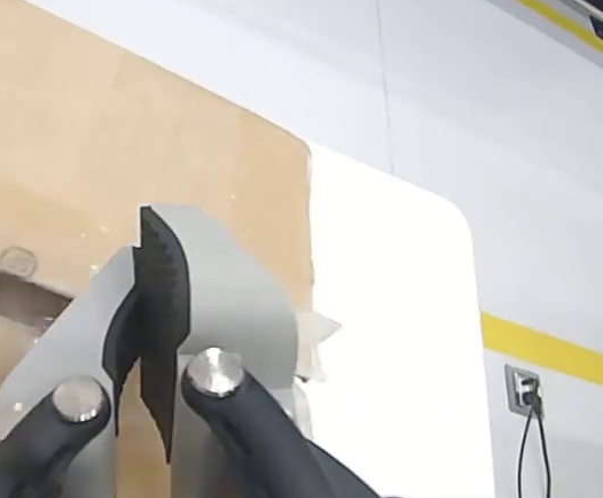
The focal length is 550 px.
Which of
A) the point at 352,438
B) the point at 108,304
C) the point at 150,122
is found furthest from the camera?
the point at 352,438

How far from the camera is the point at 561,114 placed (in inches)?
86.56

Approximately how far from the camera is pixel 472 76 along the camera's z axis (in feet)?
6.456

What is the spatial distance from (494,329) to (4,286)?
1.472 m

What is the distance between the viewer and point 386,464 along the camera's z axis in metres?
0.401

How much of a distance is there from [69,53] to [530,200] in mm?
1811

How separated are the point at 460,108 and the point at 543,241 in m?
0.458

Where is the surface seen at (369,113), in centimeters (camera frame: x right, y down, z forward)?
(16.9, -34.1, 158.1)

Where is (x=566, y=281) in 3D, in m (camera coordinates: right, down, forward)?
(0.722, 0.112, 1.771)

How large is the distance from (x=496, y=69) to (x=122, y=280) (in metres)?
2.174

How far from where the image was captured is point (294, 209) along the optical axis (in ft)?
0.701

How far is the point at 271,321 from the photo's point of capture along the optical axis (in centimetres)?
8.9

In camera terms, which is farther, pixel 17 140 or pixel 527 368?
pixel 527 368

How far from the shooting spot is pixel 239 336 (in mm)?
87

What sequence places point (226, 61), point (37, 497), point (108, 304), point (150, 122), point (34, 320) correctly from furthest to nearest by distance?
point (226, 61), point (150, 122), point (34, 320), point (108, 304), point (37, 497)

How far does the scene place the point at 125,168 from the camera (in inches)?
6.95

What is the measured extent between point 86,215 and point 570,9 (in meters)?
2.970

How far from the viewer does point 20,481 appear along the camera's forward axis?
0.216 feet

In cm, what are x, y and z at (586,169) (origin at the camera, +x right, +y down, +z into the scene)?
(94.1, -24.9, 212.8)

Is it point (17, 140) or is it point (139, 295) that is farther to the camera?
point (17, 140)

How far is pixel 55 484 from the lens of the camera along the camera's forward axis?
7.2cm

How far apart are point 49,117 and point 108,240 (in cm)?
4.7

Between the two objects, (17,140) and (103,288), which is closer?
(103,288)
